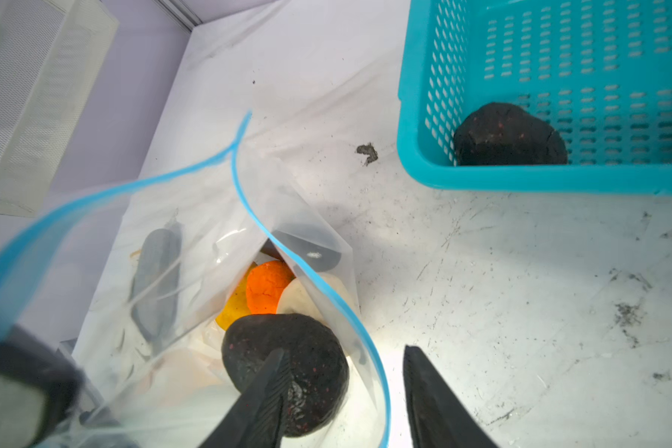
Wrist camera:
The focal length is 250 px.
Input: Which way — right or left — should the gripper move to back off from the dark food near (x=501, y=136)?
Output: left
Input: Is it true that advancing the gripper 0.3m would make its fingertips overshoot the dark food? True or false?
Output: true
Input: Image question: is the dark food up or down from the teal basket near (x=600, y=66)?
Output: down
Input: The gripper should line up with the teal basket near (x=600, y=66); which way should it move sideways?
Output: right
